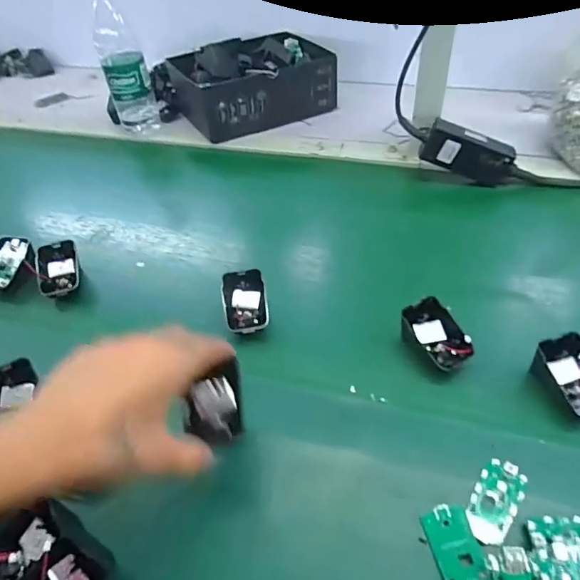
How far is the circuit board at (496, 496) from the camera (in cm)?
35.0
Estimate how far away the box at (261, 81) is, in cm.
81.7
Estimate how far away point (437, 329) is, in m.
0.425
